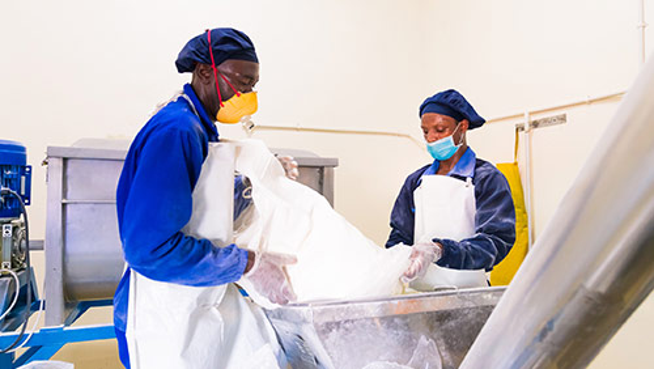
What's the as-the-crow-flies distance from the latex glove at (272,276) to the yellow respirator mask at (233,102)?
About 0.62 metres apart.
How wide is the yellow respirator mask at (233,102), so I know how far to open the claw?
I'd estimate 0.15 metres.
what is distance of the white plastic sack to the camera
Its depth is about 1.63 metres.
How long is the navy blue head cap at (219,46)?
close to 0.25 metres
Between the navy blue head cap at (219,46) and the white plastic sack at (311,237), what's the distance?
They're about 0.70 metres apart.
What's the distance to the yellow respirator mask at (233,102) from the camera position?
1.83 metres.
